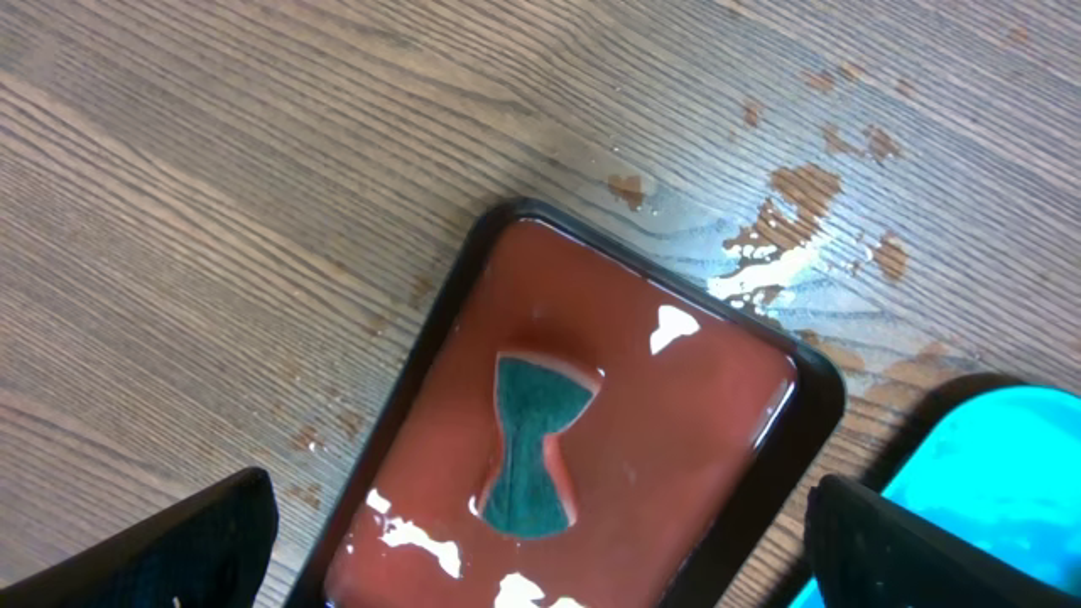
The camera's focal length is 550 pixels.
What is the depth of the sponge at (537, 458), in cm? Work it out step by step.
Real span ~ 9.2 cm
Endpoints: (529, 537), (549, 357)
Apparent span = sqrt((549 - 529)**2 + (537 - 357)**2) = 181 px
Depth = focal length * real span / apparent span = 550 * 9.2 / 181 = 28.0 cm
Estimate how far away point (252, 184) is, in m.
0.294
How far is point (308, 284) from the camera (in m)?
0.298
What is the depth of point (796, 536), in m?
0.296
